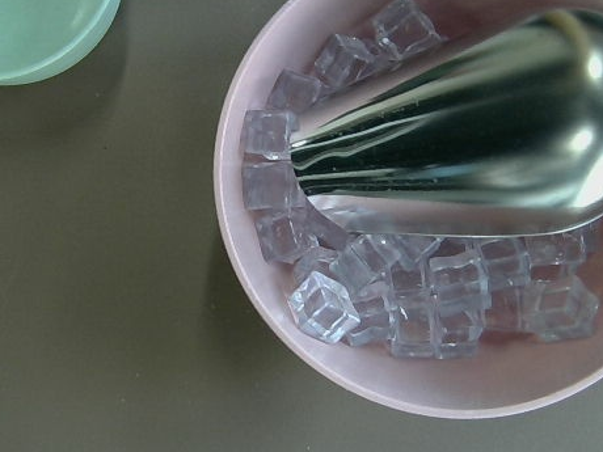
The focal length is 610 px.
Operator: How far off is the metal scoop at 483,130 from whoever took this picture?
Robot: 25 cm
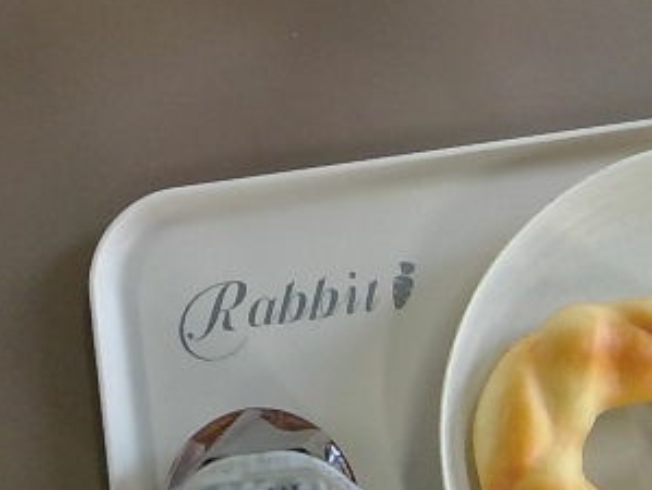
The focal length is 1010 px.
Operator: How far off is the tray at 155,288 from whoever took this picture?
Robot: 37 cm
